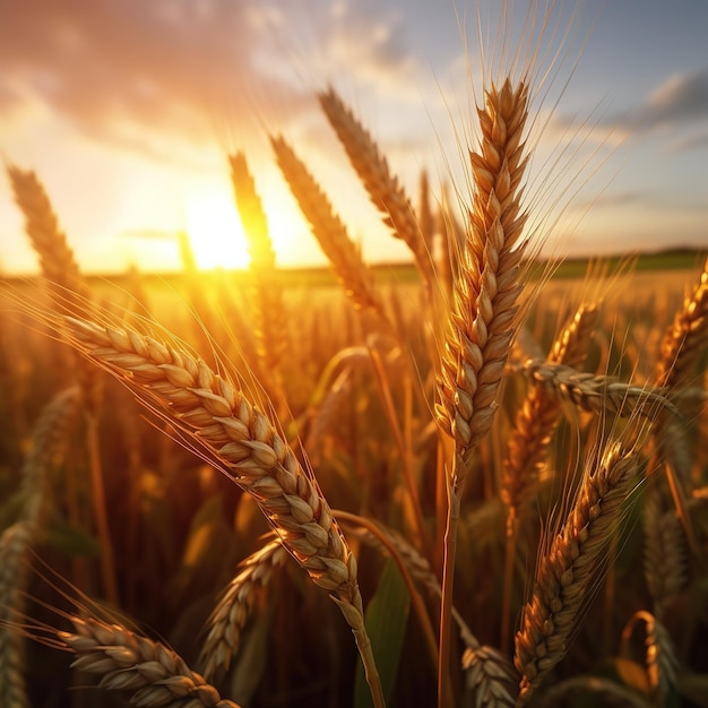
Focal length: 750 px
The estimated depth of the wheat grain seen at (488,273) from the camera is 0.183 m.
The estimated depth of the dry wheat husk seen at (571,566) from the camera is 0.194 m.
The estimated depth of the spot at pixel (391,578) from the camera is 0.253 m.
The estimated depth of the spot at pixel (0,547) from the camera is 0.282 m.
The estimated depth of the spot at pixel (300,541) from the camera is 0.175 m.
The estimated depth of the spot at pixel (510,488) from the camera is 0.251 m.
